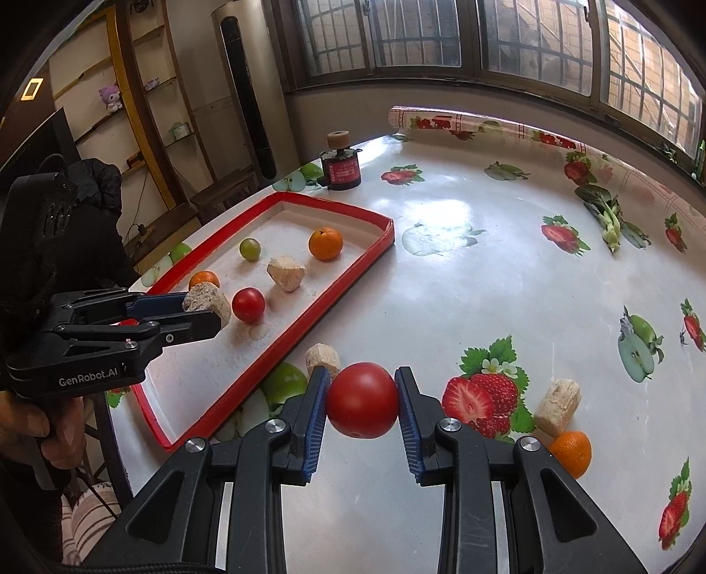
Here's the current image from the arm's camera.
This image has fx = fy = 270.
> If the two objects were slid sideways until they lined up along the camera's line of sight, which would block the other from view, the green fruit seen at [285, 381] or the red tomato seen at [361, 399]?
the red tomato
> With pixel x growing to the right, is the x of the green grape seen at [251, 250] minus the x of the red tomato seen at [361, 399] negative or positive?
negative
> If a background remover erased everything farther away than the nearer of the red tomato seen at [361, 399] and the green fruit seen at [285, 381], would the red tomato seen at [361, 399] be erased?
no
